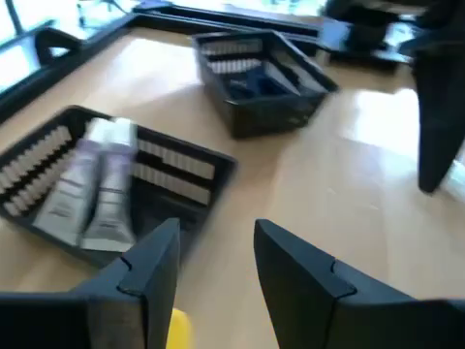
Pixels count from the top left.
**Question:** In gripper-forward terms, how far away is the black basket @ x=268, y=86 from the tips?
**Answer:** 285 mm.

**Question:** alignment move for the black basket @ x=268, y=86?
**Answer:** 85 mm to the right and 30 mm up.

